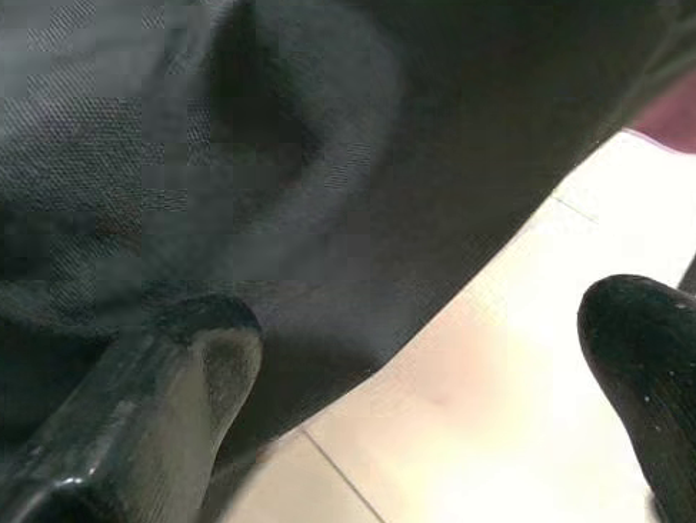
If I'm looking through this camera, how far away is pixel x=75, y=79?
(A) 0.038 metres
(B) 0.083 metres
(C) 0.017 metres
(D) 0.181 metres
B
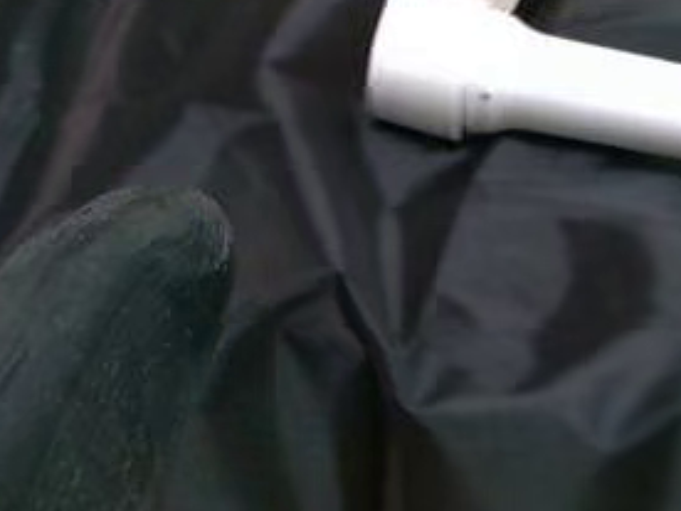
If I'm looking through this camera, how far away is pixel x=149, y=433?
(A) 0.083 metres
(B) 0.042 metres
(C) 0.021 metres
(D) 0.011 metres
A
